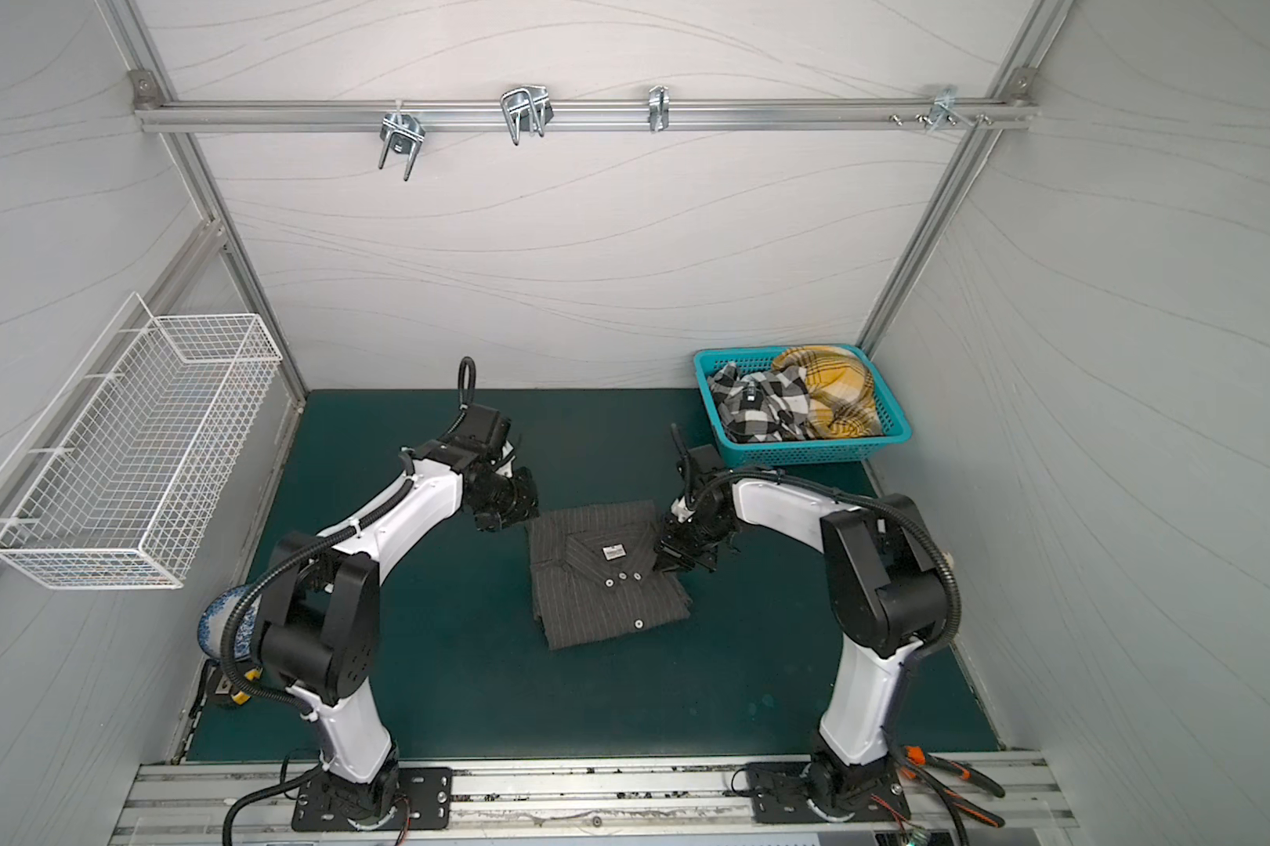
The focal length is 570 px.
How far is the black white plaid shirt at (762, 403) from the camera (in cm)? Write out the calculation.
Real size: about 18.4 cm
Endpoints: (716, 403), (809, 403)
Size in the image = 809 - 716 = 93 px
Distance from the camera = focal length * real size / size in the image = 570 * 18.4 / 93 = 112.8 cm
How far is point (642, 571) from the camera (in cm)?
93.9
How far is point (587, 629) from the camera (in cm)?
86.9
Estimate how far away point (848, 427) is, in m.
1.075
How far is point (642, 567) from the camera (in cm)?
94.2
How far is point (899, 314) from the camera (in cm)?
110.6
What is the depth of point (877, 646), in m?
0.526
